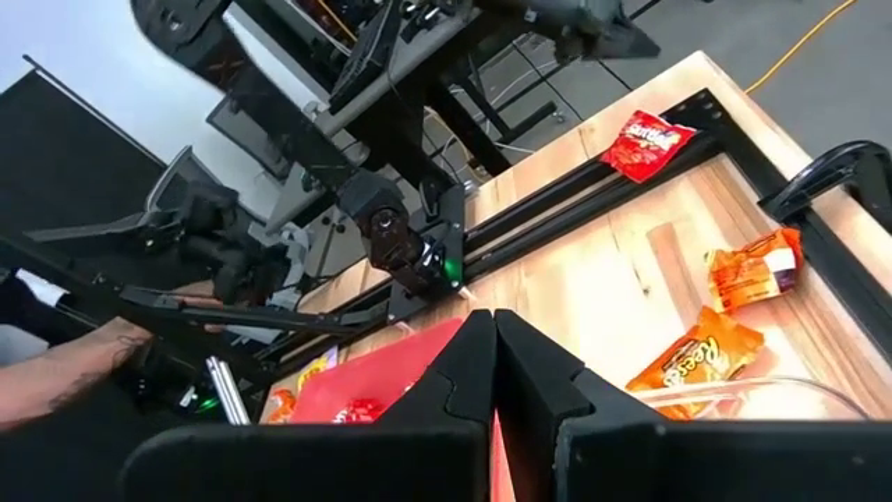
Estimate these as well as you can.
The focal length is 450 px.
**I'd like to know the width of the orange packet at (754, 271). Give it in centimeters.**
4.0 centimeters.

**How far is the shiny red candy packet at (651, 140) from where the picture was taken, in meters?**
0.459 meters.

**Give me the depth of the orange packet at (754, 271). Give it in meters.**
0.314 meters.

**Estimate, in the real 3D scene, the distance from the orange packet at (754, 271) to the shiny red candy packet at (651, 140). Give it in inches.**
7.6 inches.

